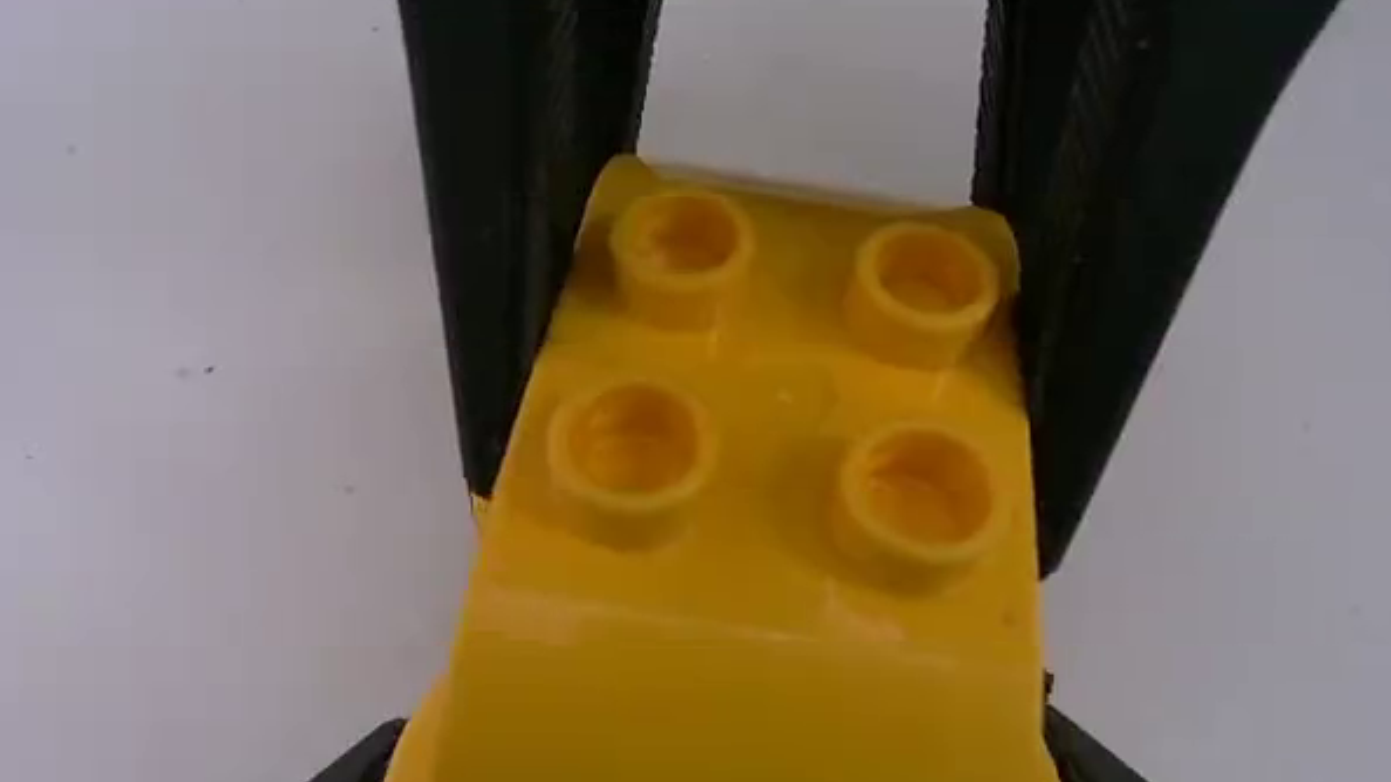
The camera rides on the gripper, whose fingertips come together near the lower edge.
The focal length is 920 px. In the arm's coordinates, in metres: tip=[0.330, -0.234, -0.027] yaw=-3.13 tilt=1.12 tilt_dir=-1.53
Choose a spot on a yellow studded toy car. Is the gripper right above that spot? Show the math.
Yellow studded toy car: pixel (741, 750)
Going straight down, the gripper lands at: (717, 762)
Offset right in the image ≈ 0.004 m
Offset up in the image ≈ -0.014 m
Image right, in the arm's axes = (cos(yaw), sin(yaw)) = (cos(-3.13), sin(-3.13)) = (-1.000, -0.012)
Image up, in the arm's axes = (-sin(yaw), cos(yaw)) = (0.012, -1.000)
Move = offset right · image right + offset up · image up = 0.004 · (-1.000, -0.012) + (-0.014) · (0.012, -1.000) = (-0.004, 0.014) m
New position = tip + move = (0.330, -0.234) + (-0.004, 0.014) = (0.326, -0.220) m
Length of the move = √((-0.004)² + 0.014²) = 0.015 m
Lined up (within 0.02 m)? 0.015 < 0.02, so yes
